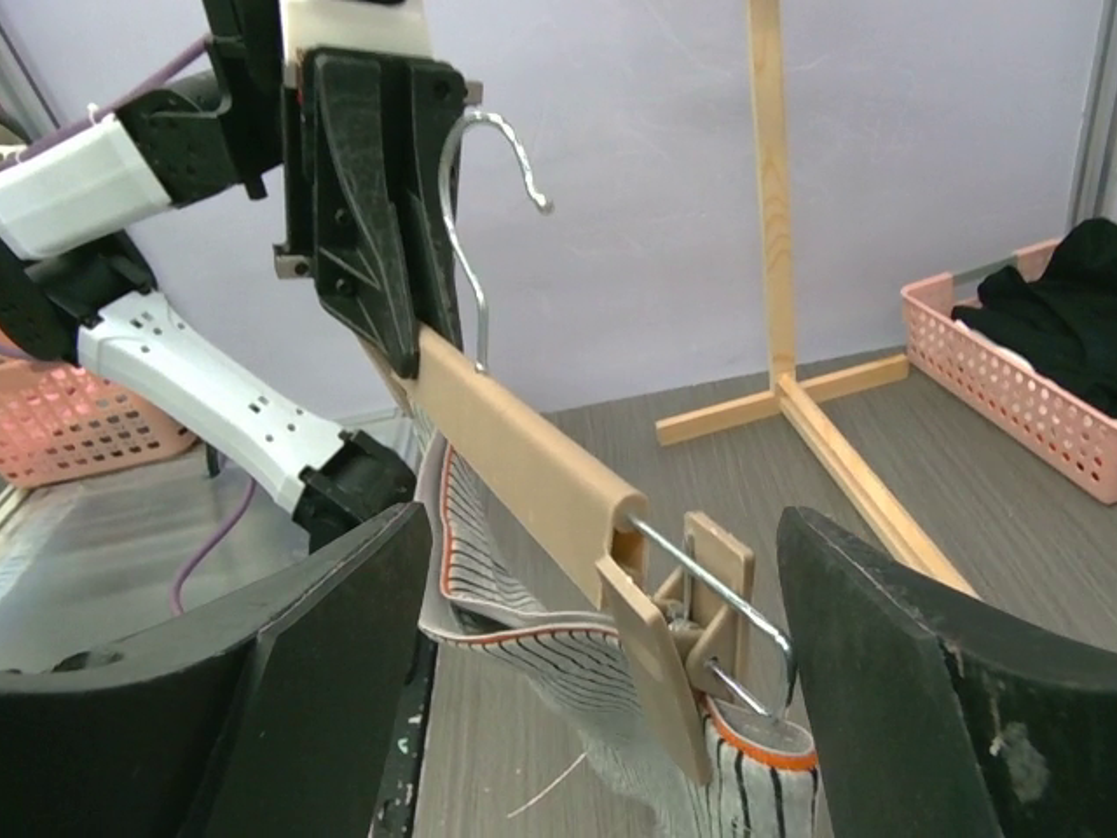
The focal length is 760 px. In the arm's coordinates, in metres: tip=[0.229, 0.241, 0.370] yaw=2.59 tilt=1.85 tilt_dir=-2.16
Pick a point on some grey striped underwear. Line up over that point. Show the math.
Grey striped underwear: pixel (774, 789)
Where the gripper would land: (607, 567)
Offset right in the picture ≈ 0.027 m
Offset up in the picture ≈ -0.035 m
Picture right, in the arm's axes = (cos(yaw), sin(yaw)) = (cos(2.59), sin(2.59)) = (-0.852, 0.524)
Picture up, in the arm's axes = (-sin(yaw), cos(yaw)) = (-0.524, -0.852)
Move = offset right · picture right + offset up · picture up = 0.027 · (-0.852, 0.524) + (-0.035) · (-0.524, -0.852) = (-0.005, 0.044) m
New position = tip + move = (0.229, 0.241) + (-0.005, 0.044) = (0.224, 0.285) m
Distance to move = √((-0.005)² + 0.044²) = 0.044 m
Lined up before moving (within 0.02 m)? 0.044 ≥ 0.02, so no
